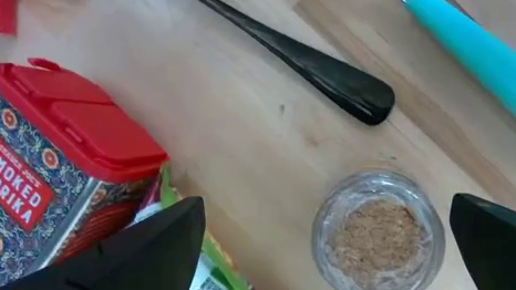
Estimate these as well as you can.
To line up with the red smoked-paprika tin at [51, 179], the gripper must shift left.
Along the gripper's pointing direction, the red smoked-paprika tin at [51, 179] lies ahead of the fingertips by 0.02 metres.
